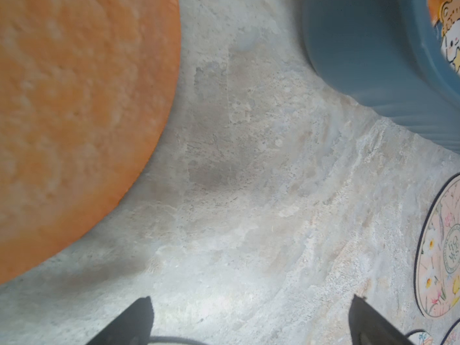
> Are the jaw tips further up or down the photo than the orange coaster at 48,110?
down
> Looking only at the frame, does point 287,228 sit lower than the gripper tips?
no
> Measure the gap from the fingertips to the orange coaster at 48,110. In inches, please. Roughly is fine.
4 inches
